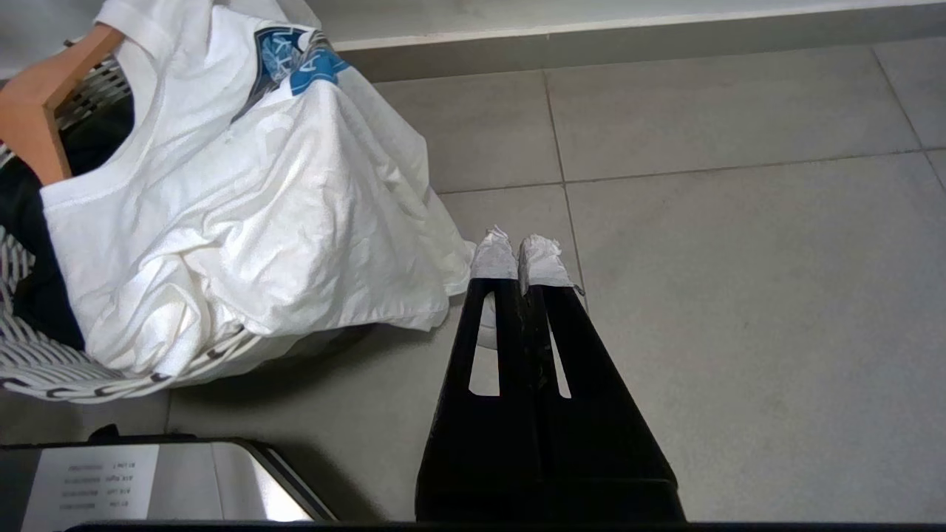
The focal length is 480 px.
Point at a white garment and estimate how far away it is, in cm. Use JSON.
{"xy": [264, 224], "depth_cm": 36.7}
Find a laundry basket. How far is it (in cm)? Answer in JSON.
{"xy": [47, 370], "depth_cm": 39.0}
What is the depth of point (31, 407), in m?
0.690
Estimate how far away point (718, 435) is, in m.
0.654
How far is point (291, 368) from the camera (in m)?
0.693
